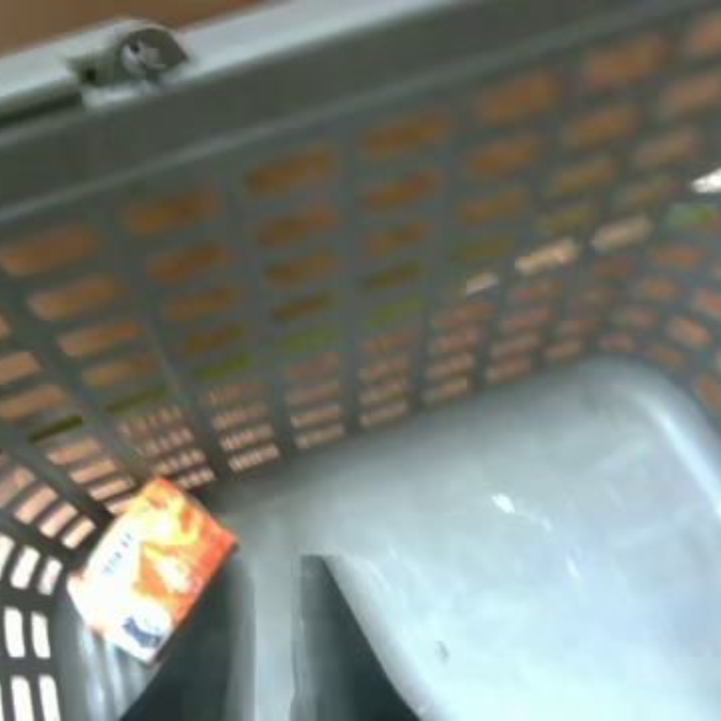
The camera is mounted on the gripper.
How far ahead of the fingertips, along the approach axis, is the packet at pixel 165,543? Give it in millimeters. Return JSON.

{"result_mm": 168}

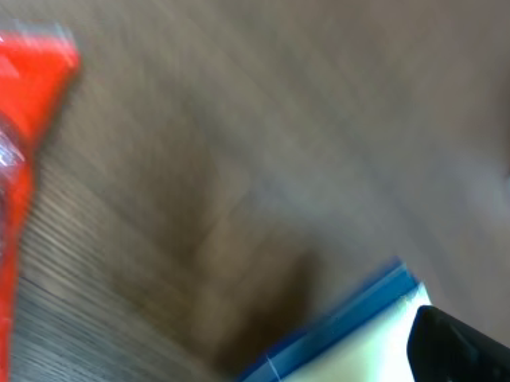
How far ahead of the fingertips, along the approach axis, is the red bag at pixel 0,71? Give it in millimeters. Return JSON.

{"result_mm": 62}

